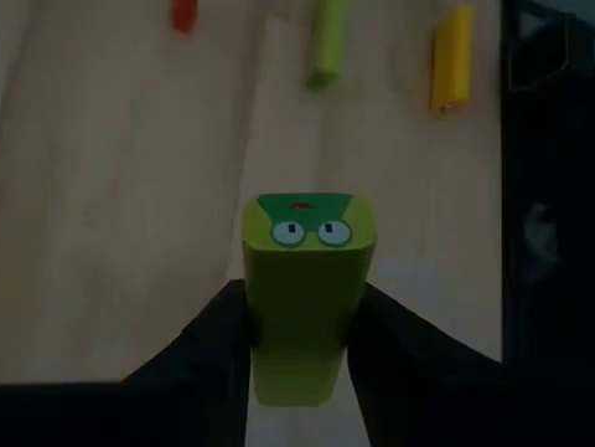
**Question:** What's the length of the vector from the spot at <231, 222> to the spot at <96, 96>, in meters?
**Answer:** Estimated: 0.106 meters.

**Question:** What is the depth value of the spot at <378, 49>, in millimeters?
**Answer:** It's about 293 millimeters away.

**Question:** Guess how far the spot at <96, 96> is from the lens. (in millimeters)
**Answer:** Looks like 220 millimeters.

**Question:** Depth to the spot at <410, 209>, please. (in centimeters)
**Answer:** Close to 28.0 centimeters.

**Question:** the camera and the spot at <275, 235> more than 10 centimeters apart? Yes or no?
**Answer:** No.

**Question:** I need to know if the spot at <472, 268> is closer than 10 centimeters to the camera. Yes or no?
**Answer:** No.

